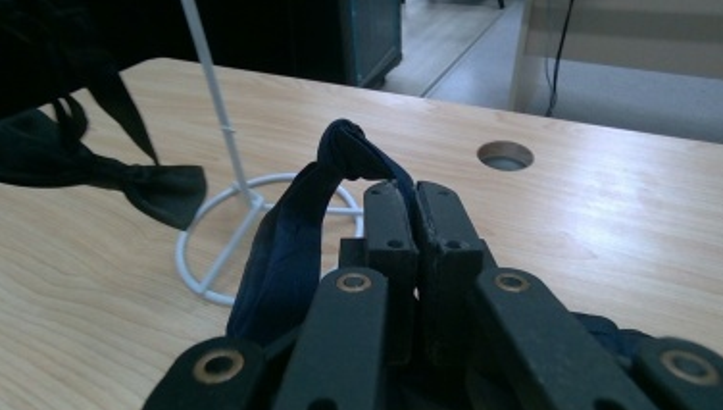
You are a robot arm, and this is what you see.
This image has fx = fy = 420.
From the lens, the spot at pixel x=406, y=4 is about 10.3 ft away.
Measured point to point, the spot at pixel x=598, y=312 and the spot at pixel x=414, y=31 are 8.8 ft apart.
Seen from the camera, the spot at pixel x=414, y=31 lies at a depth of 8.7 ft.
Going straight from the spot at pixel x=585, y=118 to the spot at pixel x=533, y=122 covers 5.0 ft.
Measured point to point, the spot at pixel x=406, y=4 and the spot at pixel x=618, y=49 are 7.2 ft apart.
